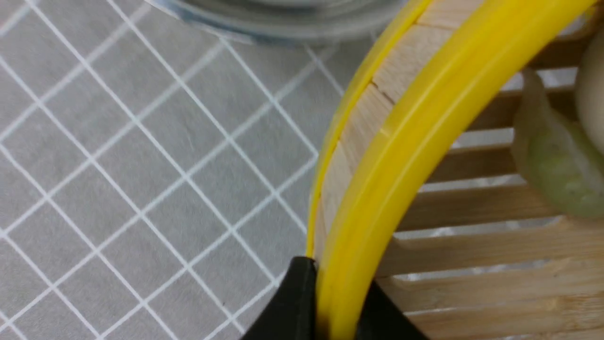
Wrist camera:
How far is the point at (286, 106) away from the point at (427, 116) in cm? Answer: 23 centimeters.
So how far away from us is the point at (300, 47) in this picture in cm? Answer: 29 centimeters.
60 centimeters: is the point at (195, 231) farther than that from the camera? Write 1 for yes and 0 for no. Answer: 0
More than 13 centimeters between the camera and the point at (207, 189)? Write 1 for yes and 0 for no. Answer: 1
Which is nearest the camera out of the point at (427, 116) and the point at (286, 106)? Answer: The point at (427, 116).
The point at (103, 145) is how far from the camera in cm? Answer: 29 centimeters.
